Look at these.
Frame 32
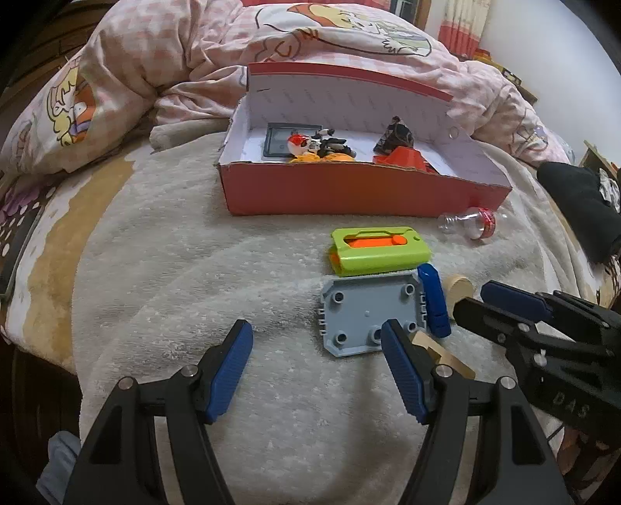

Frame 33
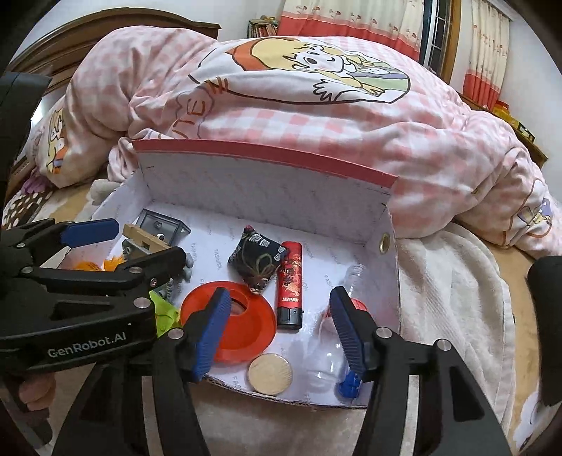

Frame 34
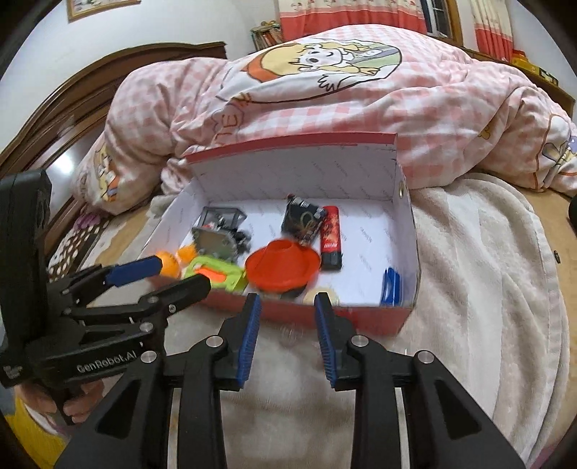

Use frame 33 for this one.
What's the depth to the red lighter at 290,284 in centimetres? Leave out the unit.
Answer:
17.1
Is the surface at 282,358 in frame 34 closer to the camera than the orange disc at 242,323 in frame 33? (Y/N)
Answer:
N.
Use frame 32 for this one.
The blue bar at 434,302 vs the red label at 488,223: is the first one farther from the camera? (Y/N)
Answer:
N.
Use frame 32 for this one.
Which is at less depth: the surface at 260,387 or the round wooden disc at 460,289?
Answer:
surface at 260,387
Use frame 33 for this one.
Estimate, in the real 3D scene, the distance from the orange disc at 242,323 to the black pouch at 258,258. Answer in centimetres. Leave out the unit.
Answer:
5.0
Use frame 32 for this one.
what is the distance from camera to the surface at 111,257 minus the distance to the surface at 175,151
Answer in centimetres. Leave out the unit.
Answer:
-8.9
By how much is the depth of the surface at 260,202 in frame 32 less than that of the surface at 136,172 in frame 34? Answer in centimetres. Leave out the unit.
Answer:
20.4
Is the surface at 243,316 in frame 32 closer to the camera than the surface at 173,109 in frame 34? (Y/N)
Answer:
Y.
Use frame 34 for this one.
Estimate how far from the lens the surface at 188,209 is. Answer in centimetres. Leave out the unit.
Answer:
29.3
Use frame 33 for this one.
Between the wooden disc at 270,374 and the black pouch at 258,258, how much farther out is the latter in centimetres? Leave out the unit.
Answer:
3.7
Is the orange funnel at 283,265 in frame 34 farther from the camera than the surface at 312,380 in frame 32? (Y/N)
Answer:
Y.
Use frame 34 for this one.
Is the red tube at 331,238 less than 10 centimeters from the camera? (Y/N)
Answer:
N.
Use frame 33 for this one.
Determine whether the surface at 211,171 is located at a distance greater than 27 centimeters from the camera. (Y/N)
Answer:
N.
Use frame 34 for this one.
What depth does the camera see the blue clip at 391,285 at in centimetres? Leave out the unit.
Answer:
17.4
